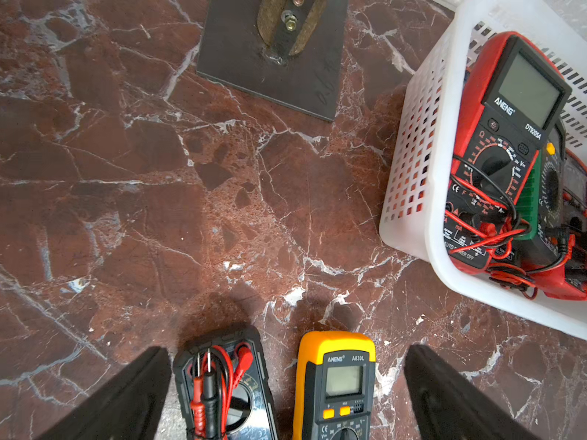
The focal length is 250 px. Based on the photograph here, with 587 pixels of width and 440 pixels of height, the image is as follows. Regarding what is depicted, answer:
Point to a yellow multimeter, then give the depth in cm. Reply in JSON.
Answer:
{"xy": [335, 381], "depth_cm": 20.9}

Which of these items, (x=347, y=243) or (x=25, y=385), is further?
(x=347, y=243)

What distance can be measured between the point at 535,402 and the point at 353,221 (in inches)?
14.36

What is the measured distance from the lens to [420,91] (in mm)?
259

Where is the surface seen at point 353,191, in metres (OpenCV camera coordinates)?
(0.064, -0.029, 0.271)

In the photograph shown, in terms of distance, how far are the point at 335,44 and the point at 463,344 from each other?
367mm

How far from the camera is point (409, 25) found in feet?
1.057

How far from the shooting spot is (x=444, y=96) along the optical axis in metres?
0.181

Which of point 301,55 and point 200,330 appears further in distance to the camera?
point 301,55

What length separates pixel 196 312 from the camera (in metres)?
0.206

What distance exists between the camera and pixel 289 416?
22.7 cm

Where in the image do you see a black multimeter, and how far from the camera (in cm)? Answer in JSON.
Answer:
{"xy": [255, 420], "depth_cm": 18.9}

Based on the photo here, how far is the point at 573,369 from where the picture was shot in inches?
15.21

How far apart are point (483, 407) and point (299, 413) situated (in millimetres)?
180

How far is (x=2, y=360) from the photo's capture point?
16.1 centimetres

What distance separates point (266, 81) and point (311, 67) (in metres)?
0.054

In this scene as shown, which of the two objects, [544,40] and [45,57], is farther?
[544,40]

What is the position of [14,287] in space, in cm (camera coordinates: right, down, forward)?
(-19.4, 4.4, 16.6)

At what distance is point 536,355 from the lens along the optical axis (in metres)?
0.359
